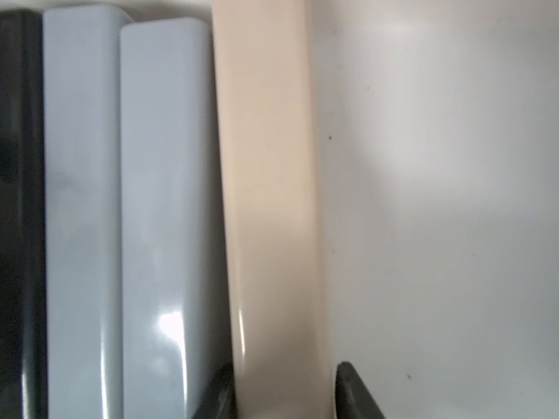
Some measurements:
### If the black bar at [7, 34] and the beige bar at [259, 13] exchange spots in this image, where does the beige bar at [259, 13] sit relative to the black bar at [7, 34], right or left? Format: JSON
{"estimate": "left"}

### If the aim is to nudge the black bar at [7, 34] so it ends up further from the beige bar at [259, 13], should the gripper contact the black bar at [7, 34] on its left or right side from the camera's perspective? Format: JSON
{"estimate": "right"}

